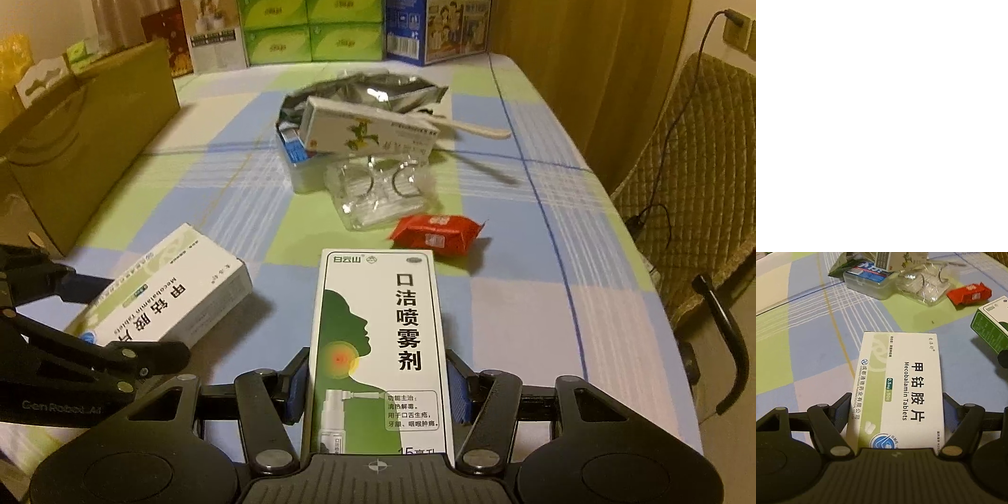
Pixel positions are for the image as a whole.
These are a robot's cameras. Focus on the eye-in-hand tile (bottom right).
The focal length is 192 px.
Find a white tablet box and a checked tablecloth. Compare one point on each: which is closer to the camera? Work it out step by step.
White tablet box: at (900, 389), depth ≈ 14.3 cm
Checked tablecloth: at (811, 330), depth ≈ 24.7 cm
Depths: 14.3 < 24.7
Closer: white tablet box
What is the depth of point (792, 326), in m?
0.253
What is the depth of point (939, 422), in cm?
12.7
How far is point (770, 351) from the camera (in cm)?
22.6
